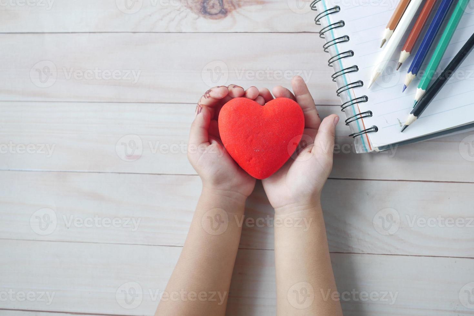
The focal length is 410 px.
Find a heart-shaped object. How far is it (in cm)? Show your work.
Location: (261, 133)
Edge pixels: (220, 135), (303, 130)
Apparent span = sqrt((303 - 220)^2 + (135 - 130)^2) = 83 px
True span: about 6.3 cm
Distance = focal length * true span / apparent span = 410 * 6.3 / 83 = 31.1 cm
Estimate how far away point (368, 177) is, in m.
0.353
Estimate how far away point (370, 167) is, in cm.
35.3
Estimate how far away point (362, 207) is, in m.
0.352
